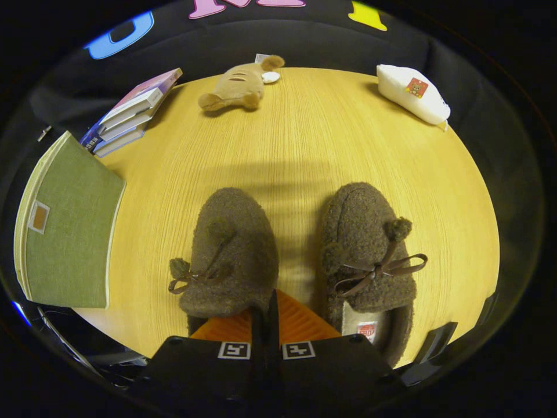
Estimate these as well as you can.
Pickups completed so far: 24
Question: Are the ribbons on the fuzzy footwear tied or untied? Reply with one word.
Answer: Tied

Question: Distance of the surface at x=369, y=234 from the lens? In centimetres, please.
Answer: That's 13.4 cm.

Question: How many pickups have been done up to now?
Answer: 24 pickups

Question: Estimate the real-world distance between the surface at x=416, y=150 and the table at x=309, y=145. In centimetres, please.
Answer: Roughly 19.0 cm.

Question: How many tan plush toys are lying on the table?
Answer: Just one

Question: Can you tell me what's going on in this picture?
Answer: A gripper reaches over a light wooden table toward a pair of fuzzy brown shoes, with a green fabric item, some books, a tan plush toy and a white pouch-like item around them.

